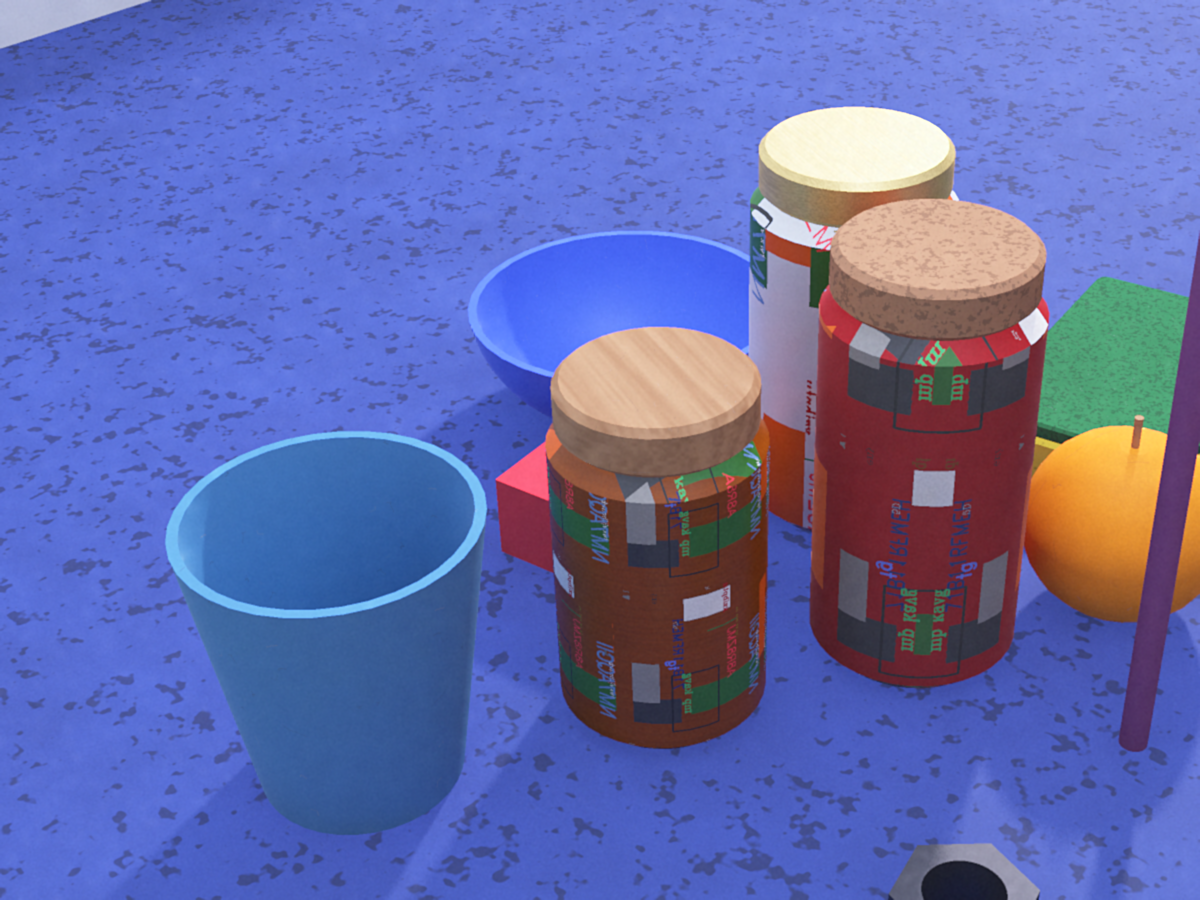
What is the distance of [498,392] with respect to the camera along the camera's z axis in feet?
2.236

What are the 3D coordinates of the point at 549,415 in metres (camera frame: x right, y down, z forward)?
(-0.018, -0.012, 0.638)

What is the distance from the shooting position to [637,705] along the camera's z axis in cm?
50.0

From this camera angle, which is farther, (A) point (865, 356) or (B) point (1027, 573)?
(B) point (1027, 573)

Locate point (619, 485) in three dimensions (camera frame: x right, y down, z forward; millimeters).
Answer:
(5, 9, 464)

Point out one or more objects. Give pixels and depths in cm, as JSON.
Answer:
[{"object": "jar", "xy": [659, 535], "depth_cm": 46.7}]

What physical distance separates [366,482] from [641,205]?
0.336 meters

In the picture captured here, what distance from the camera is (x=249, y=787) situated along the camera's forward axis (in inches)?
20.05

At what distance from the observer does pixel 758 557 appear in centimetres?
49.0

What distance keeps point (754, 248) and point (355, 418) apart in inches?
7.25

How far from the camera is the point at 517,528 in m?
0.587

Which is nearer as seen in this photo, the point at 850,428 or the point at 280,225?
the point at 850,428

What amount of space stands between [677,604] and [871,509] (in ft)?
0.203

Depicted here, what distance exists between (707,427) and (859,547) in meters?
0.076

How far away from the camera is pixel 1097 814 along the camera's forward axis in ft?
1.601

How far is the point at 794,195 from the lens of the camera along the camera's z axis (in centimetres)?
53.4

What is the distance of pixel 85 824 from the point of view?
1.639 feet

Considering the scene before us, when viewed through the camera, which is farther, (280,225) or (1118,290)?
(280,225)
